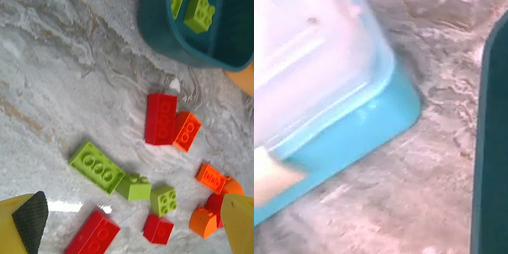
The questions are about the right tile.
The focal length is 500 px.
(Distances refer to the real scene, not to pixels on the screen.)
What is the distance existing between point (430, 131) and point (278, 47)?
0.13 m

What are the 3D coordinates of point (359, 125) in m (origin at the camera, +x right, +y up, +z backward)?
(-0.014, 0.001, -0.391)

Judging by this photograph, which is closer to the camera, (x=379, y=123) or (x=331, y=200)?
(x=379, y=123)

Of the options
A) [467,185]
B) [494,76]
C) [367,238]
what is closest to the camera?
[494,76]

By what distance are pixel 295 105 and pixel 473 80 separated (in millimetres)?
145

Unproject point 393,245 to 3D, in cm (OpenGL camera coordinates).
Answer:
(0.9, -9.2, -39.0)

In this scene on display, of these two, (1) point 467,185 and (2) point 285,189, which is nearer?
(1) point 467,185

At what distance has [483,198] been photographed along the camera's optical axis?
0.30 meters

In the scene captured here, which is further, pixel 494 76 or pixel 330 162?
pixel 330 162

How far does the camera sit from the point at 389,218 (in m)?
0.40

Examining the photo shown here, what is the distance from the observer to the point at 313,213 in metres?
0.44

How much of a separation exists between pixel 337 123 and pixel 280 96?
0.04 meters

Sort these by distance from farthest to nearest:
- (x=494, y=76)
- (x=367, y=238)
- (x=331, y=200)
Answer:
(x=331, y=200) > (x=367, y=238) > (x=494, y=76)

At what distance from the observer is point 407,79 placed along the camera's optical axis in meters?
0.41

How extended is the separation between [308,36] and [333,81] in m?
0.03

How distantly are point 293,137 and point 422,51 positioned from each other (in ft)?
0.48

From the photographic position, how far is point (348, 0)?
378 mm

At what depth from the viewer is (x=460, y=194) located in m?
0.38

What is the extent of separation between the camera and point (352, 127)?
38.8 centimetres

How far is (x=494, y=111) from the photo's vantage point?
33.5 cm

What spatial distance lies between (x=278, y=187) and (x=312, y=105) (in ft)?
0.27

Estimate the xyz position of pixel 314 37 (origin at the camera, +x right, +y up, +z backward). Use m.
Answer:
(-0.040, 0.056, -0.351)

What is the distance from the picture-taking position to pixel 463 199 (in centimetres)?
37.6
